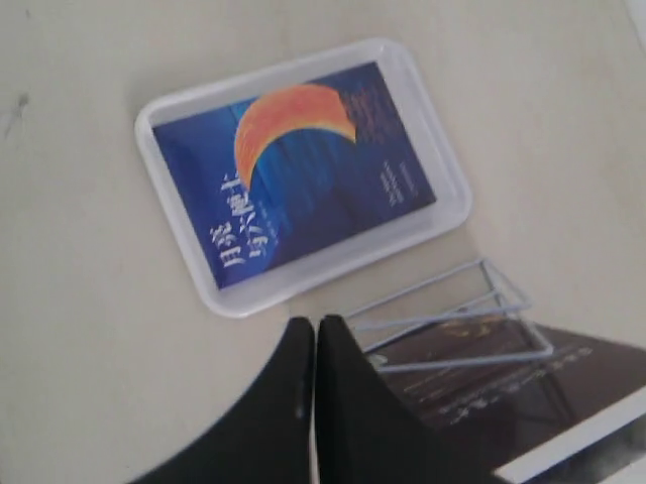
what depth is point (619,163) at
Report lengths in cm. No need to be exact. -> around 52 centimetres
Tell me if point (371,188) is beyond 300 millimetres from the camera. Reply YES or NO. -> YES
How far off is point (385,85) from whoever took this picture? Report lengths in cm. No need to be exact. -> around 46 centimetres
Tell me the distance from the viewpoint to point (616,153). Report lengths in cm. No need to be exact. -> around 52 centimetres
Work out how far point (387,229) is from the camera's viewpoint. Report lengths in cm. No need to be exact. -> around 44 centimetres
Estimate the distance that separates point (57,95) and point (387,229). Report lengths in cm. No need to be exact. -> around 29 centimetres
